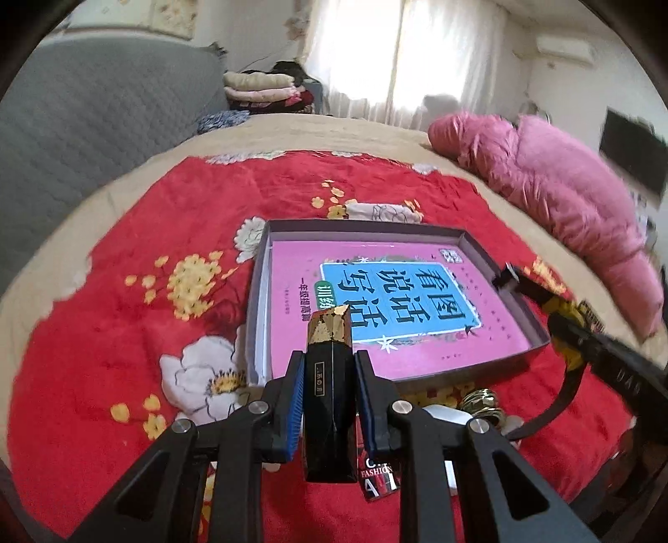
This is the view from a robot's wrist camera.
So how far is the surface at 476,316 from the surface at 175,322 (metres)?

About 0.330 m.

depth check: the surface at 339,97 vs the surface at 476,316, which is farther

The surface at 339,97.

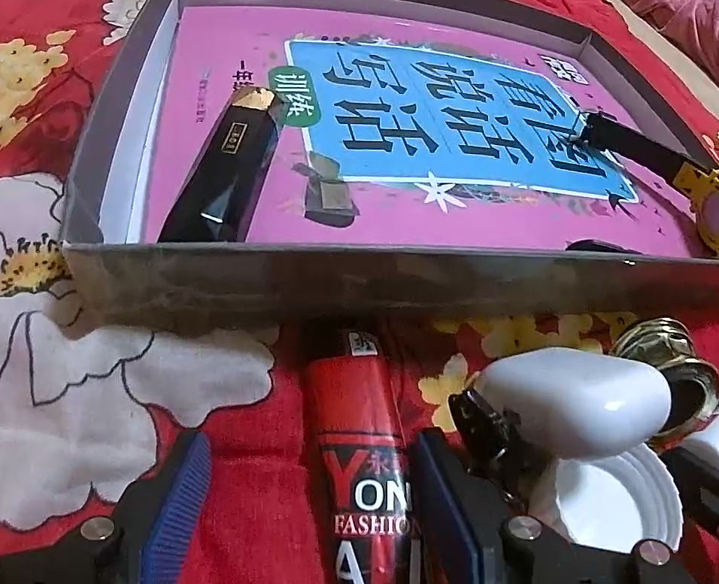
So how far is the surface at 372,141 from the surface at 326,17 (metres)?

About 0.126 m.

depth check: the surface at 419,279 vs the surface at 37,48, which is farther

The surface at 37,48.

